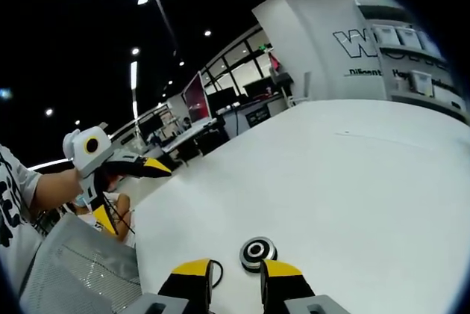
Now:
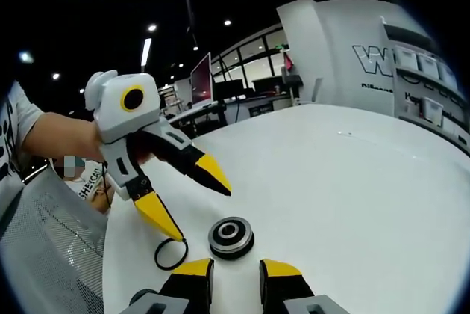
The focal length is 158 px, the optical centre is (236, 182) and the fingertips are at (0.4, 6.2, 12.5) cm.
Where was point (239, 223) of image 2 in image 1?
[264, 243]
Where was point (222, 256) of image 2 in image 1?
[252, 271]
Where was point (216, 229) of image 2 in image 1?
[246, 250]
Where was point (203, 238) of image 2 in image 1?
[235, 258]
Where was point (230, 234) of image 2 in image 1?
[257, 252]
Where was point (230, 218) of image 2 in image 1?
[255, 239]
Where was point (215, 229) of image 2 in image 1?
[245, 250]
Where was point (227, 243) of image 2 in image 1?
[257, 260]
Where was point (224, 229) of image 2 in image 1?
[252, 249]
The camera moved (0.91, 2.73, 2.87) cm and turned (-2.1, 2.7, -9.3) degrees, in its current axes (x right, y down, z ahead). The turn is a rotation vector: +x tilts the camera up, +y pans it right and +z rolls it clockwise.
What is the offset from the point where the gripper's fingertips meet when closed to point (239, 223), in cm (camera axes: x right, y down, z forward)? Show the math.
Same point in image 1: (264, 243)
Lens distortion: too large to triangulate
Depth ≈ 14.7 cm
Right of the camera = (x - centre x) * depth / focal length = (239 - 236) * 14.7 / 158 = 0.3 cm
Down from the camera = (y - centre y) * depth / focal length = (223 - 182) * 14.7 / 158 = 3.8 cm
Offset = (right, down, depth) - fingertips = (0.3, 3.8, 14.7) - (0.4, 6.2, 12.5) = (-0.1, -2.4, 2.2) cm
Between the fingers? no
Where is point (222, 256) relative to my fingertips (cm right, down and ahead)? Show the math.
Same point in image 1: (252, 271)
Lens distortion: too large to triangulate
Depth ≈ 13.4 cm
Right of the camera ≈ -1.2 cm
Down from the camera ≈ 6.8 cm
Offset = (right, down, depth) - fingertips = (-1.2, 6.8, 13.4) - (0.4, 6.2, 12.5) = (-1.6, 0.6, 0.9) cm
Between the fingers? maybe
